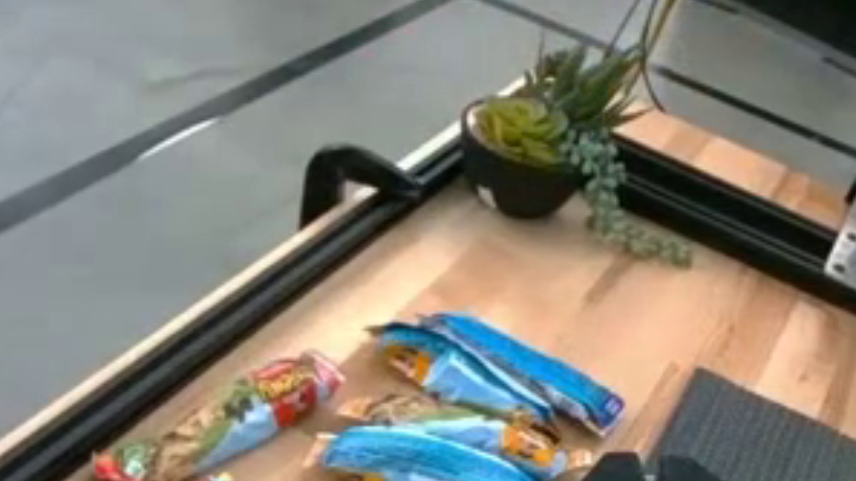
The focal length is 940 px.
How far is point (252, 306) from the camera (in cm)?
54.8
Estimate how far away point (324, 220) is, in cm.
62.2
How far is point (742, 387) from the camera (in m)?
0.613
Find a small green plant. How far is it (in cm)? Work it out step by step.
Position in the image: (520, 125)
Edge pixels: (474, 116), (560, 137)
Apparent span = sqrt((560 - 474)**2 + (137 - 116)**2) = 89 px
Physical span ~ 6.3 cm
Depth = focal length * physical span / apparent span = 940 * 6.3 / 89 = 66.5 cm
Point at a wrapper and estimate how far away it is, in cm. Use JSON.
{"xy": [272, 396], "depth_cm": 48.6}
